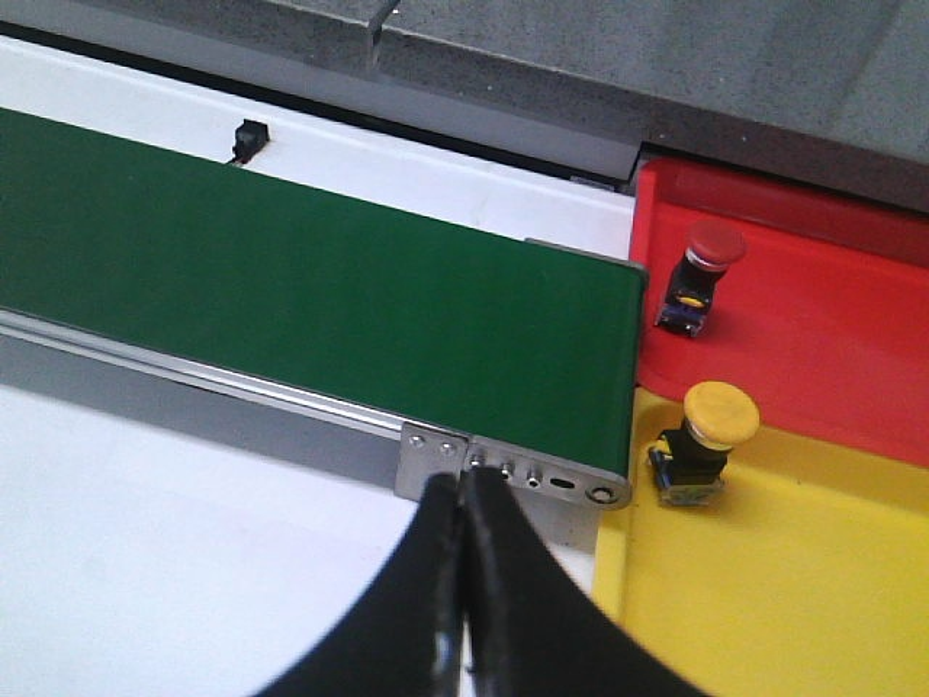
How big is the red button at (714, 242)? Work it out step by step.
Actual size ≈ 3.5 cm
Opposite edges: (688, 242), (743, 242)
Size in the image = 743 - 688 = 55 px
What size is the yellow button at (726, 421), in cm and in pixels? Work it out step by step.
Actual size ≈ 3.4 cm
Opposite edges: (708, 382), (736, 443)
Size in the image = √((736 - 708)² + (443 - 382)²) = 67 px
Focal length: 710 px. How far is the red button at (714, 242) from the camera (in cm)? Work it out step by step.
Distance from the camera = focal length × actual size / size in the image = 710 × 3.5 / 55 = 45.2 cm
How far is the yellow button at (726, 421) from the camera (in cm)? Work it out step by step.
Distance from the camera = focal length × actual size / size in the image = 710 × 3.4 / 67 = 36.0 cm
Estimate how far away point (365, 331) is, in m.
0.378
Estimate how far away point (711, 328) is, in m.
0.506
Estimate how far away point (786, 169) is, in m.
0.542
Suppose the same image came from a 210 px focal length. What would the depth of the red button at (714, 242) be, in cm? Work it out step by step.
Distance from the camera = focal length × actual size / size in the image = 210 × 3.5 / 55 = 13.4 cm
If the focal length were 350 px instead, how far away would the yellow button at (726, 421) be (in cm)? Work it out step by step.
Distance from the camera = focal length × actual size / size in the image = 350 × 3.4 / 67 = 17.8 cm
